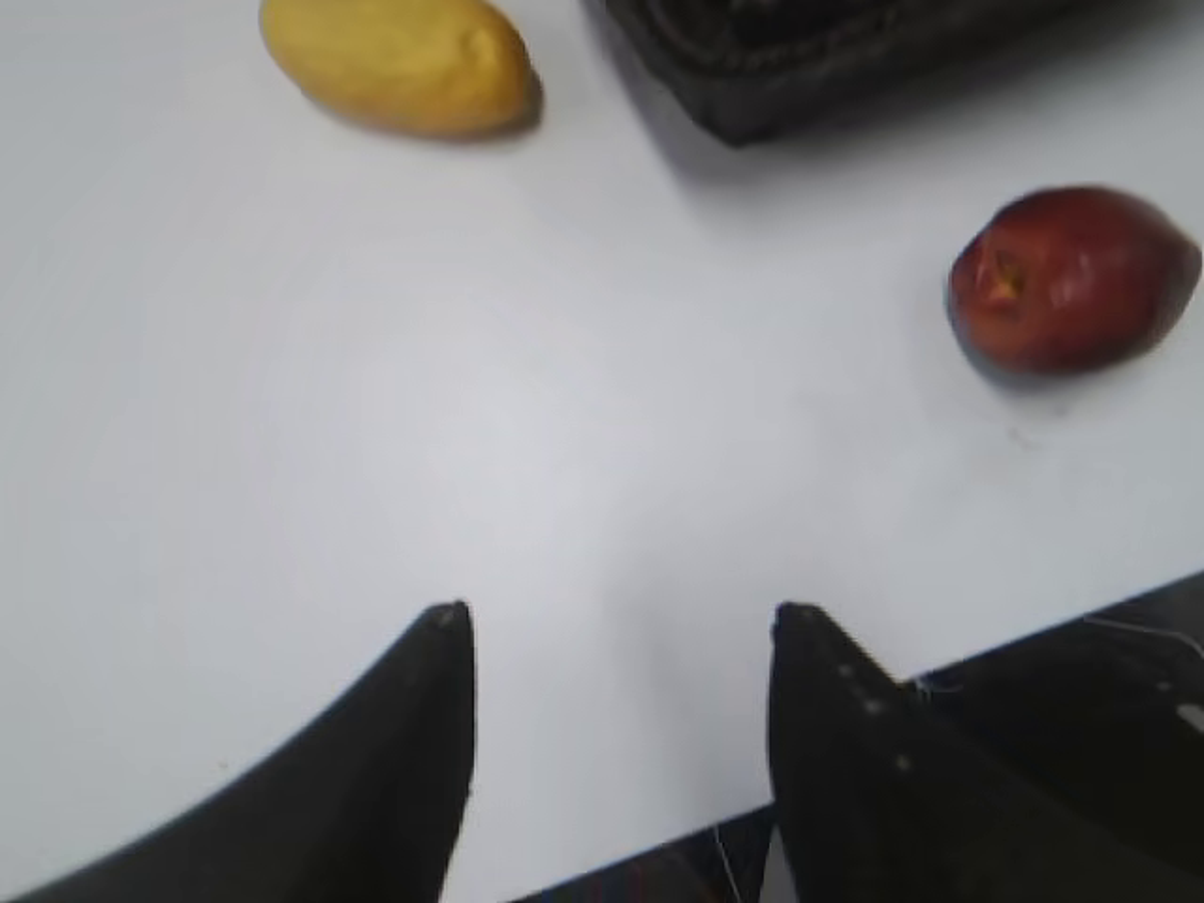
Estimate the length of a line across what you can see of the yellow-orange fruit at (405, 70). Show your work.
True size ≈ 11.0 cm
Opposite edges: (283, 70), (535, 70)
Size in the image = 535 - 283 = 252 px
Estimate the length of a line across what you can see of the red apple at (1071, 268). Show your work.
True size ≈ 6.8 cm
Opposite edges: (1059, 189), (1087, 370)
Size in the image = √((1087 - 1059)² + (370 - 189)²) = 183 px
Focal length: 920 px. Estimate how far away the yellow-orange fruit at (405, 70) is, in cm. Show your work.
Depth = focal length × true size / size in the image = 920 × 11.0 / 252 = 40.2 cm
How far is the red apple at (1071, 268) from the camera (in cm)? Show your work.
Depth = focal length × true size / size in the image = 920 × 6.8 / 183 = 34.2 cm
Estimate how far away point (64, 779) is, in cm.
37.9
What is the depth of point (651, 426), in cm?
39.7
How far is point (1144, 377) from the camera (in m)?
0.392
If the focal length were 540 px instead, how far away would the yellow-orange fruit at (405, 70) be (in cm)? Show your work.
Depth = focal length × true size / size in the image = 540 × 11.0 / 252 = 23.6 cm
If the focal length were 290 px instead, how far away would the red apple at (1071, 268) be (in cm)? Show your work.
Depth = focal length × true size / size in the image = 290 × 6.8 / 183 = 10.8 cm
